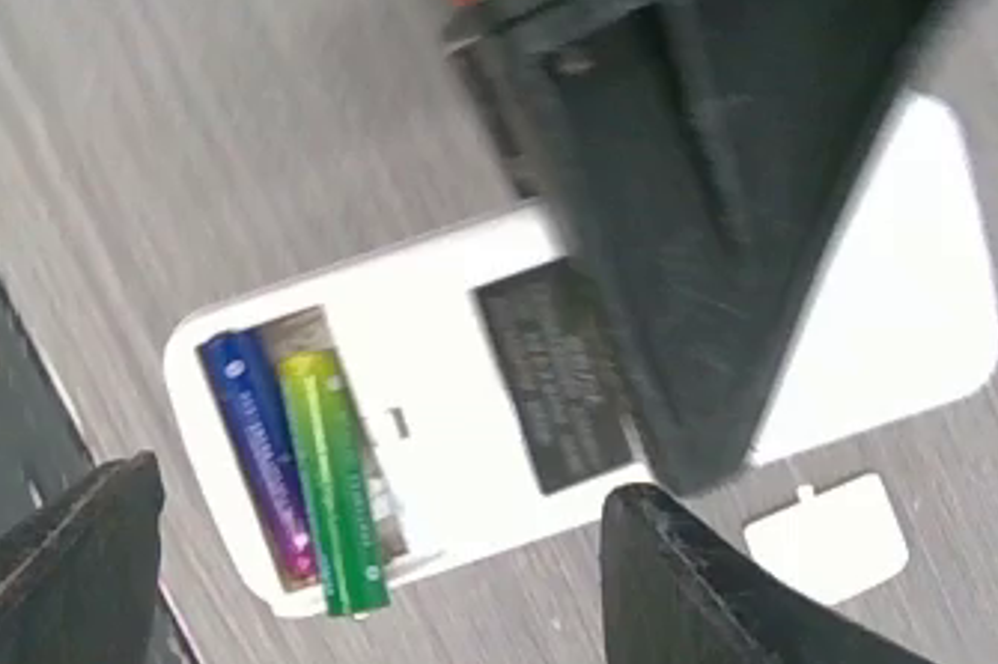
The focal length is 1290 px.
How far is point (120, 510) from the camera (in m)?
0.13
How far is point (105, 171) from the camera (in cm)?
38.5
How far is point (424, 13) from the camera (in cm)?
39.1
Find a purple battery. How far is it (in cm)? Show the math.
Position in the image: (239, 367)
Opposite edges: (227, 335), (315, 576)
Size in the image = sqrt((315 - 227)^2 + (576 - 335)^2) = 257 px
Actual size: about 4.2 cm
Depth = focal length * actual size / size in the image = 1290 * 4.2 / 257 = 21.1 cm
